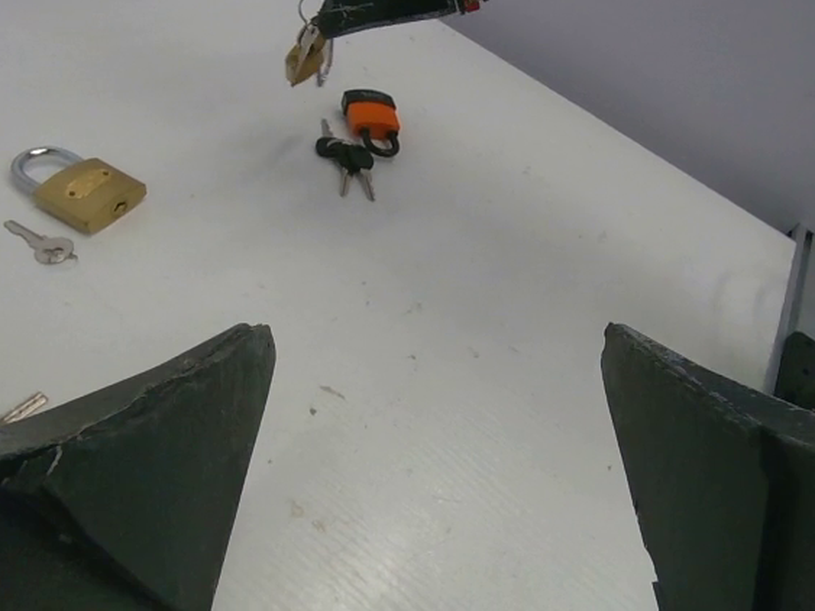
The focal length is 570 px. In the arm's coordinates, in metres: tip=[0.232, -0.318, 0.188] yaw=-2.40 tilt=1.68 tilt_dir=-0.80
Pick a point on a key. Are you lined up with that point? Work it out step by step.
Key: at (51, 249)
Where the gripper would land if lowered straight down: (325, 560)
Gap right in the image ≈ -0.182 m
Gap up in the image ≈ 0.143 m
Image right, in the arm's axes = (cos(yaw), sin(yaw)) = (cos(-2.40), sin(-2.40)) = (-0.737, -0.675)
Image up, in the arm's axes = (-sin(yaw), cos(yaw)) = (0.675, -0.737)
Move = gap right × image right + gap up × image up = -0.182 × (-0.737, -0.675) + 0.143 × (0.675, -0.737) = (0.231, 0.017) m
New position = tip + move = (0.232, -0.318) + (0.231, 0.017) = (0.463, -0.301) m
Distance to move = √(0.231² + 0.017²) = 0.232 m
Lined up (within 0.02 m)? 0.232 ≥ 0.02, so no
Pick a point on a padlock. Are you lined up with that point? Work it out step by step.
Padlock: at (87, 194)
Where the gripper would land if lowered straight down: (325, 560)
Gap right in the image ≈ -0.176 m
Gap up in the image ≈ 0.179 m
Image right, in the arm's axes = (cos(yaw), sin(yaw)) = (cos(-2.40), sin(-2.40)) = (-0.737, -0.675)
Image up, in the arm's axes = (-sin(yaw), cos(yaw)) = (0.675, -0.737)
Move = gap right × image right + gap up × image up = -0.176 × (-0.737, -0.675) + 0.179 × (0.675, -0.737) = (0.251, -0.013) m
New position = tip + move = (0.232, -0.318) + (0.251, -0.013) = (0.483, -0.331) m
Distance to move = √(0.251² + (-0.013)²) = 0.251 m
Lined up (within 0.02 m)? 0.251 ≥ 0.02, so no
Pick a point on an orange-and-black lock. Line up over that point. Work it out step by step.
Orange-and-black lock: at (369, 110)
Where the gripper would land if lowered straight down: (325, 560)
Gap right in the image ≈ -0.021 m (as if seen from straight overhead; perspective puts the point's pixel right of the landing spot)
Gap up in the image ≈ 0.347 m
Image right, in the arm's axes = (cos(yaw), sin(yaw)) = (cos(-2.40), sin(-2.40)) = (-0.737, -0.675)
Image up, in the arm's axes = (-sin(yaw), cos(yaw)) = (0.675, -0.737)
Move = gap right × image right + gap up × image up = -0.021 × (-0.737, -0.675) + 0.347 × (0.675, -0.737) = (0.250, -0.242) m
New position = tip + move = (0.232, -0.318) + (0.250, -0.242) = (0.482, -0.560) m
Distance to move = √(0.250² + (-0.242)²) = 0.348 m
Already lined up (within 0.02 m)? 0.348 ≥ 0.02, so no
